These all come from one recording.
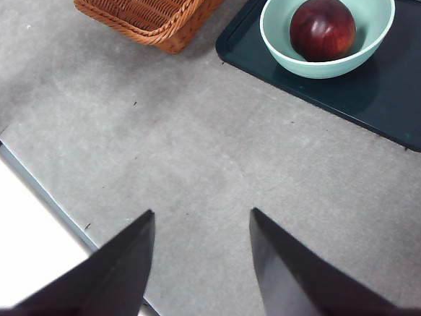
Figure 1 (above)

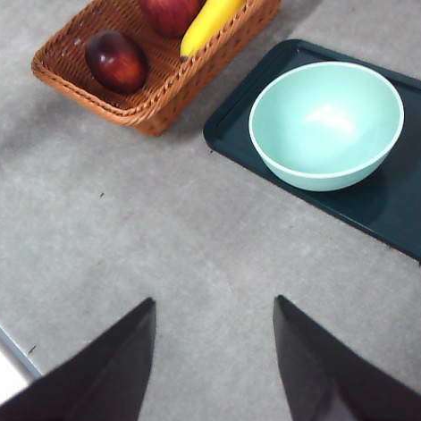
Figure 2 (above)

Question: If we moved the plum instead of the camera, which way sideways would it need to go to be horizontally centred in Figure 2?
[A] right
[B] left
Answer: A

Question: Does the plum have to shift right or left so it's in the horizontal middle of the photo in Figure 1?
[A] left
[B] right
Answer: A

